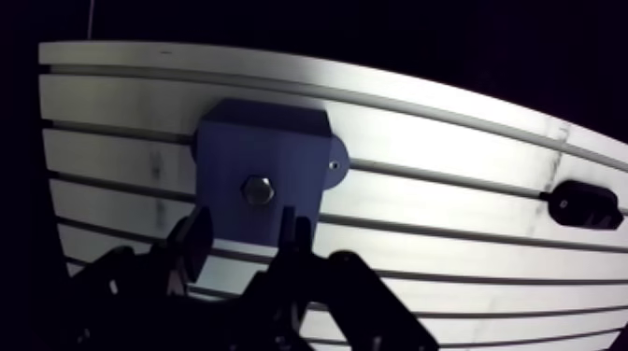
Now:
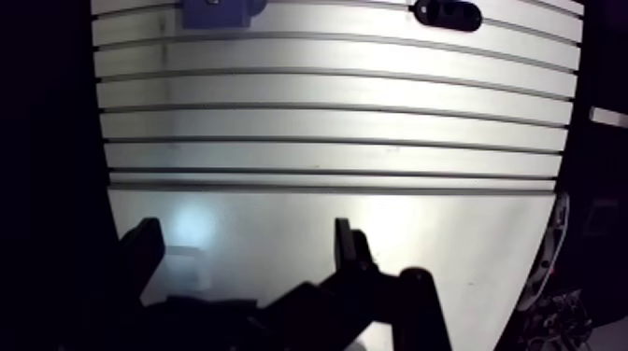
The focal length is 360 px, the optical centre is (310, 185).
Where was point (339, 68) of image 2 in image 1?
[432, 271]
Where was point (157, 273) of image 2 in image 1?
out of view
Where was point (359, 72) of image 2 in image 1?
[455, 275]
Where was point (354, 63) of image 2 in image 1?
[454, 268]
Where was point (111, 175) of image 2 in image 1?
hidden
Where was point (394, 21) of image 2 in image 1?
[524, 213]
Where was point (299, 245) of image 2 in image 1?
out of view
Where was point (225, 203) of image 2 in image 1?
out of view
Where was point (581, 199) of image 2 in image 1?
hidden
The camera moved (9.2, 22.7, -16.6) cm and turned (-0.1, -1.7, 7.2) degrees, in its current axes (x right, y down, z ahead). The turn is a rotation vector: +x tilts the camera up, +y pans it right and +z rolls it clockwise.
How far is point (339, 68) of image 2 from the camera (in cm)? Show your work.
Same point in image 1: (432, 271)
Lens distortion: too large to triangulate
Depth by eye ≈ 47.9 cm
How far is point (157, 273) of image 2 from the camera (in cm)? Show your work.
Same point in image 1: out of view, so can't triangulate
Depth by eye ≈ 59.8 cm
